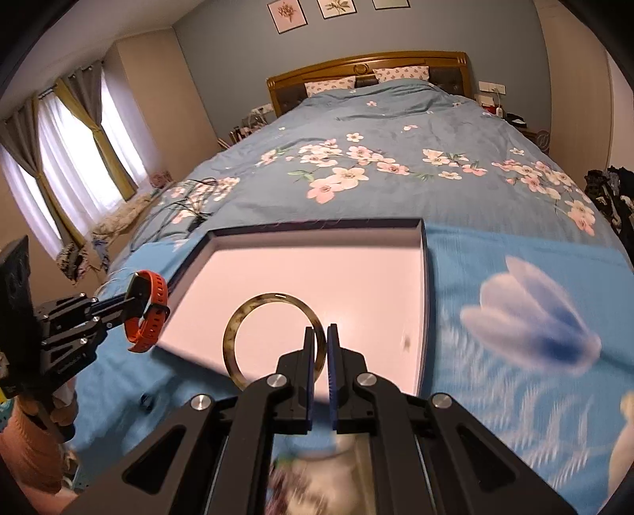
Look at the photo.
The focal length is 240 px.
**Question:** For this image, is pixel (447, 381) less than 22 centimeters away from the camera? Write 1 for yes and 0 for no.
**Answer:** 1

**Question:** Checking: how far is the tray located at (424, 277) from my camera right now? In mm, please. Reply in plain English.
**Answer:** The tray located at (424, 277) appears at a camera distance of 193 millimeters.

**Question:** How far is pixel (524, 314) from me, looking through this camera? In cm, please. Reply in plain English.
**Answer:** The camera sees pixel (524, 314) at a depth of 15.7 centimeters.

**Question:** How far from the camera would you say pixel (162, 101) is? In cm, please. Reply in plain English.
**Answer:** The camera is separated from pixel (162, 101) by 165.1 centimeters.

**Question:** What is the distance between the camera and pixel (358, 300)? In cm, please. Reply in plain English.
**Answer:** The distance from the camera to pixel (358, 300) is 22.3 centimeters.

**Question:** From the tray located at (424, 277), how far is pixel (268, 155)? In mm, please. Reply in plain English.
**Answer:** Pixel (268, 155) lies at a distance from the tray located at (424, 277) of about 843 millimeters.

